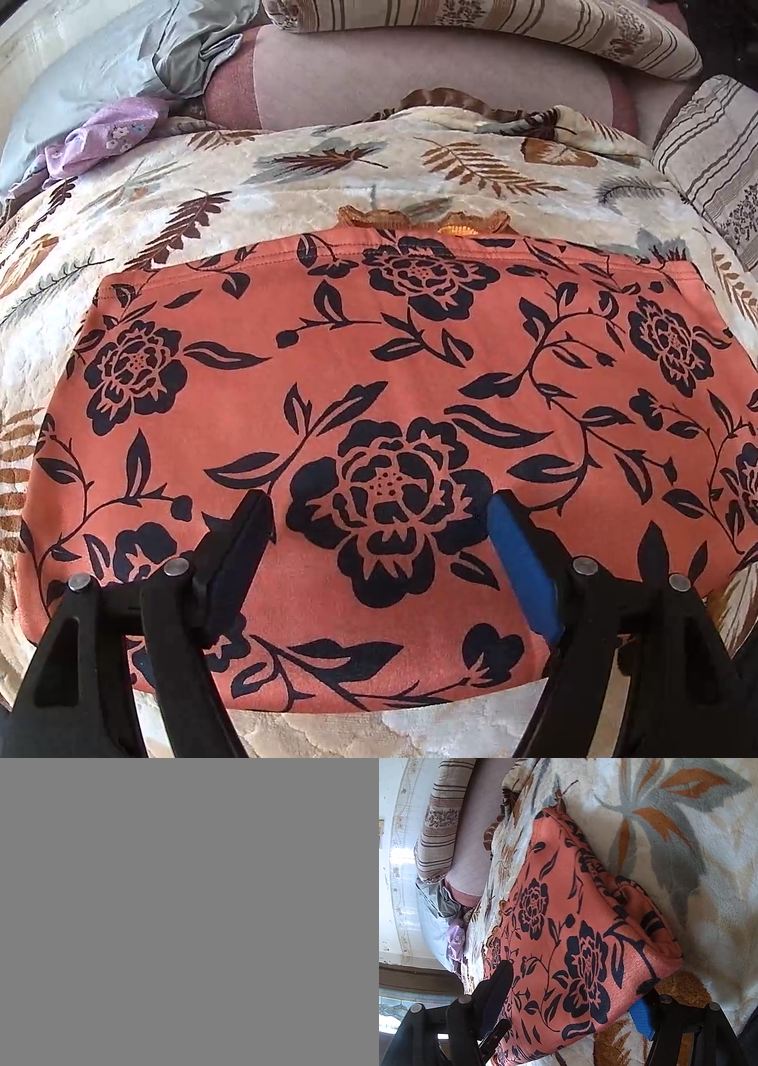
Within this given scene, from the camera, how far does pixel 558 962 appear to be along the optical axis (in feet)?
0.504

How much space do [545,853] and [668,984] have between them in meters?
0.178

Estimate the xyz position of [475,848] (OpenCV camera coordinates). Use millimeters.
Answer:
(-337, -233, 572)

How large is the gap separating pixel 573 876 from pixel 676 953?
0.098 meters

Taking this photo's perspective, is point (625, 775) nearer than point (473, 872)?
Yes

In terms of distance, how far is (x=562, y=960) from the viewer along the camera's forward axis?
0.489 ft

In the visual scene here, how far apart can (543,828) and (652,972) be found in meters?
0.201

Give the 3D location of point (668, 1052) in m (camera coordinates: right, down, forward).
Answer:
(0.037, 0.051, 0.044)

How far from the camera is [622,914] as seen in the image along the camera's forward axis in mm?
94

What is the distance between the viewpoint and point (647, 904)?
96 mm

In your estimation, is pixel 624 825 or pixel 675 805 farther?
pixel 624 825

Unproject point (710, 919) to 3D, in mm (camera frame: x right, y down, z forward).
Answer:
(75, 4, 75)

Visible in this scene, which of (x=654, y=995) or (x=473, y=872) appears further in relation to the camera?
(x=473, y=872)

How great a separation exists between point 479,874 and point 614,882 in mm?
648

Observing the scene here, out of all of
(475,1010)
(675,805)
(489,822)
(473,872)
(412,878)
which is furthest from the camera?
(412,878)

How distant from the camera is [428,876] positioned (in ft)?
1.688

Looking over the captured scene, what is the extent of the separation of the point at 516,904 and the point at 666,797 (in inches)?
8.98

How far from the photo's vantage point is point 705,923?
0.253 feet

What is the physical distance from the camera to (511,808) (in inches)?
18.23

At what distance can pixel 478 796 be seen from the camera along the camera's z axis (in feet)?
1.539

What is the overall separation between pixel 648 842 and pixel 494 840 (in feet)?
1.840

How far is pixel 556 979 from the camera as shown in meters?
0.151

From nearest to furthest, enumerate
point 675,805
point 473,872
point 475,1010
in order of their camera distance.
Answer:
point 475,1010, point 675,805, point 473,872
